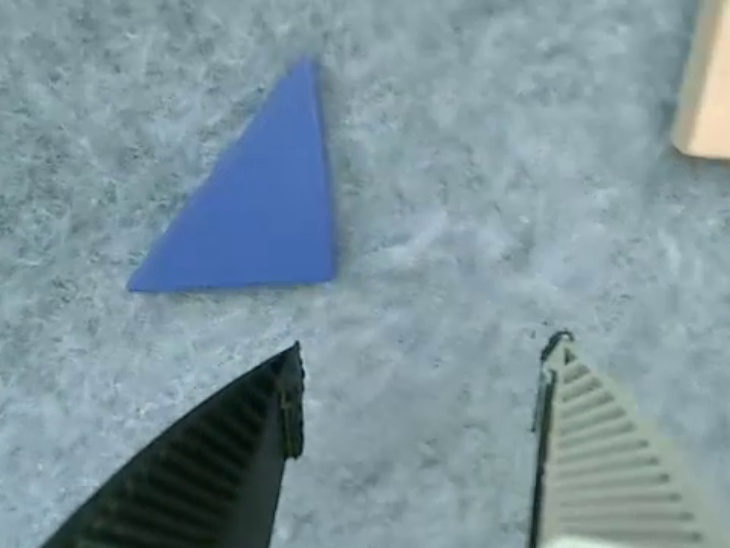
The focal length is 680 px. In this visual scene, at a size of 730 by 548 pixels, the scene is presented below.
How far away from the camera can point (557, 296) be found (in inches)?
6.52

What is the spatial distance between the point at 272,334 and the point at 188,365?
0.075 feet

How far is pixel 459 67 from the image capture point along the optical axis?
0.462 feet

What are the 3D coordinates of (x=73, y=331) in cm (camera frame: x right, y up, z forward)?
(-7.1, -1.4, 16.4)

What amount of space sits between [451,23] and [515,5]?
0.013 metres

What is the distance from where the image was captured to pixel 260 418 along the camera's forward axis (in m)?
0.110

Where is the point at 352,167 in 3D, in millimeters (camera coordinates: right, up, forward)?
(-3, 23, 149)

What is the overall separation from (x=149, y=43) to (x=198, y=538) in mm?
96

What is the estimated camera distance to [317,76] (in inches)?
5.52

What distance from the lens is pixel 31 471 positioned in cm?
18.4

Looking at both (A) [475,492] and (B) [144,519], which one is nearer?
(B) [144,519]

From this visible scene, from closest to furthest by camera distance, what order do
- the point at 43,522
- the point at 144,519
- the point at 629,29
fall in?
the point at 144,519 < the point at 629,29 < the point at 43,522

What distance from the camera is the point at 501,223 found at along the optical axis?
0.156 meters

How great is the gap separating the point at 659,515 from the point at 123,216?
0.120 m

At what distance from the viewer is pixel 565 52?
0.140 metres

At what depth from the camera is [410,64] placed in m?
0.140

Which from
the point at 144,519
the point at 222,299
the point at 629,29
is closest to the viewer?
the point at 144,519

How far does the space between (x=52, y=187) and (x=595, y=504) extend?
0.408 feet

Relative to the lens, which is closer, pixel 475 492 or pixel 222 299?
pixel 222 299

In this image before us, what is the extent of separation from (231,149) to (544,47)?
2.67 inches

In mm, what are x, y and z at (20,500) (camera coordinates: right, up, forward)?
(-95, -63, 188)

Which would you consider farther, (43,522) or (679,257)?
(43,522)

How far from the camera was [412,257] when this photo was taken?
0.159 metres
